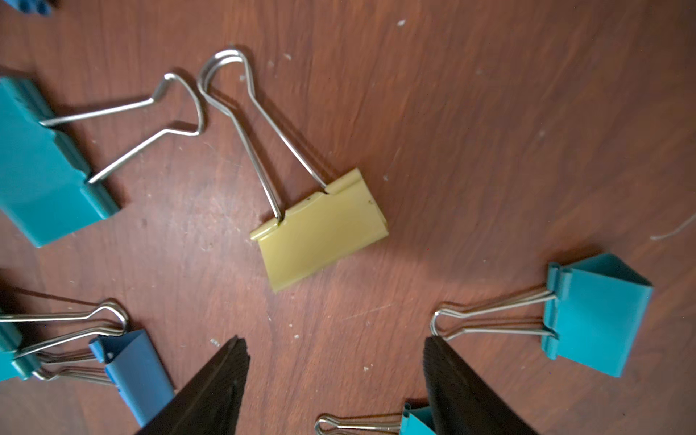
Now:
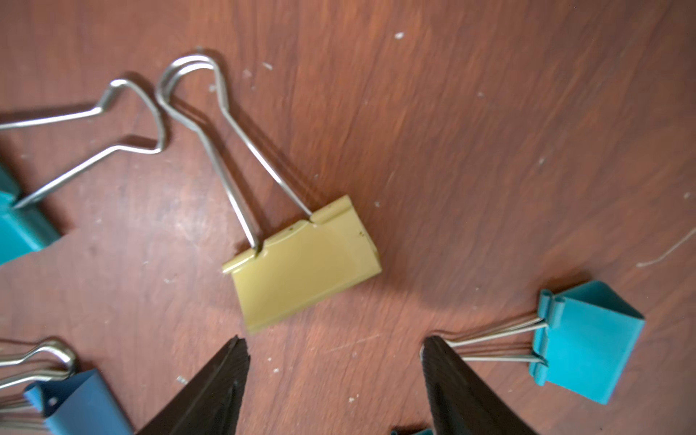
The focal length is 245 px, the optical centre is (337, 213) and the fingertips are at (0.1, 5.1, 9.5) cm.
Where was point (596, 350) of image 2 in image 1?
[606, 322]
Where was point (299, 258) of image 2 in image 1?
[316, 225]
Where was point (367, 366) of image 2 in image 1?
[379, 335]
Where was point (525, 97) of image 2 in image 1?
[523, 73]
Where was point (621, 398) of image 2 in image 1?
[644, 382]
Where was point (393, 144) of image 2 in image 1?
[399, 121]
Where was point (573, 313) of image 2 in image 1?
[581, 283]
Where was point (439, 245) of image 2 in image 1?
[445, 217]
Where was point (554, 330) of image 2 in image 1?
[563, 302]
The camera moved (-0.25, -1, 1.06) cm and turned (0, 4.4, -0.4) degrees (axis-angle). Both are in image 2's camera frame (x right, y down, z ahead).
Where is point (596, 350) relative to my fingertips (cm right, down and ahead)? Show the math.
Match in image 1: (606, 322)
Lens distortion: small
Corrected for the turn = (606, 322) rotated by (0, -4.4, 0.4) degrees = (567, 315)
Shift in y = 315 - 350 = -35 px
Pixels from centre = 315 - 213 = 102 px
Depth = (focal length * move down - pixels from centre * move ahead) / shift = (245 * (-1) - 102 * 1.06) / (-35) = (-245 - 108.12) / (-35) = -353.12 / (-35) = 10.1 cm
Right of the camera ~ 10.7 cm
Down from the camera ~ 5.3 cm
From the fingertips = (right, down, depth) - fingertips = (10.7, 5.3, 10.1) - (0.1, 5.1, 9.5) = (10.6, 0.2, 0.6) cm
Between the fingers? no
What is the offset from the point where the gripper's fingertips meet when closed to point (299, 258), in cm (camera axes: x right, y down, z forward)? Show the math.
Match in image 1: (316, 225)
Lens distortion: small
Corrected for the turn = (316, 225) rotated by (0, -4.4, 0.4) degrees = (297, 225)
Shift in y = 225 - 258 = -33 px
Pixels from centre = 225 - 213 = 12 px
Depth = (focal length * move down - pixels from centre * move ahead) / shift = (245 * (-1) - 12 * 1.06) / (-33) = (-245 - 12.72) / (-33) = -257.72 / (-33) = 7.8 cm
Right of the camera = (x - centre x) * depth / focal length = (299 - 337) * 7.8 / 245 = -1.2 cm
Down from the camera = (y - centre y) * depth / focal length = (258 - 213) * 7.8 / 245 = 1.4 cm
From the fingertips = (right, down, depth) - fingertips = (-1.2, 1.4, 7.8) - (0.1, 5.1, 9.5) = (-1.3, -3.7, -1.7) cm
Between the fingers? no
